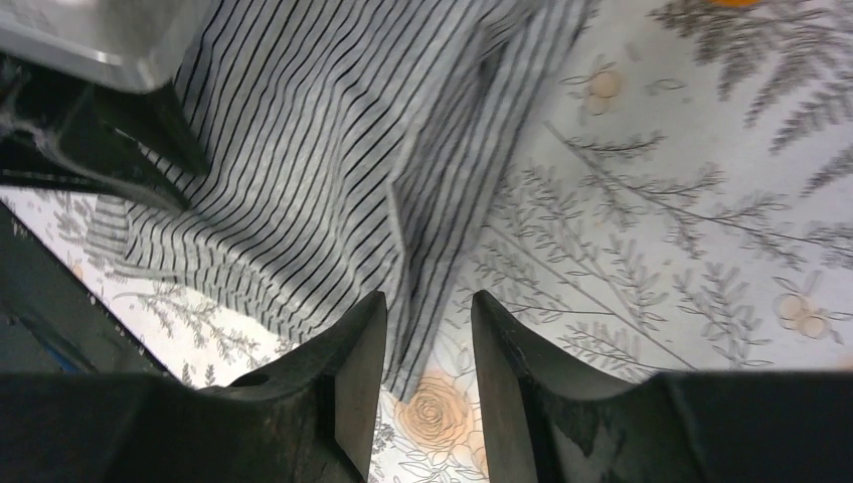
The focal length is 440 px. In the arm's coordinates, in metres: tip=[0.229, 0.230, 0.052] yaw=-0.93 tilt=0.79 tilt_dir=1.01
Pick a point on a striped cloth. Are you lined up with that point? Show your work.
Striped cloth: pixel (359, 103)
Where the gripper would land, going straight down: (466, 271)
Error right in the image ~ -0.044 m
Error up in the image ~ 0.073 m
Image right, in the arm's axes = (cos(yaw), sin(yaw)) = (cos(-0.93), sin(-0.93)) = (0.598, -0.802)
Image up, in the arm's axes = (-sin(yaw), cos(yaw)) = (0.802, 0.598)
Move = error right * image right + error up * image up = -0.044 * (0.598, -0.802) + 0.073 * (0.802, 0.598) = (0.032, 0.079) m
Target = tip + move = (0.229, 0.230) + (0.032, 0.079) = (0.261, 0.309) m
Length of the move = sqrt(0.032**2 + 0.079**2) = 0.085 m
Lined up (within 0.02 m)? 0.085 >= 0.02, so no
